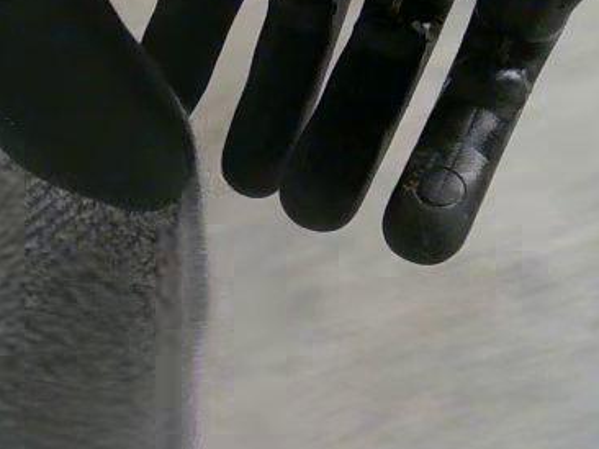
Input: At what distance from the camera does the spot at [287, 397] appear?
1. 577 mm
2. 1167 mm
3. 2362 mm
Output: 1
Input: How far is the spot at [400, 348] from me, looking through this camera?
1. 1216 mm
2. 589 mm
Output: 2
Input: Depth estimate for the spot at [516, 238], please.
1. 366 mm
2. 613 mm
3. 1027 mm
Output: 2
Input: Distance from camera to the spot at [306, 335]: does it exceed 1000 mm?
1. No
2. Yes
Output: 1
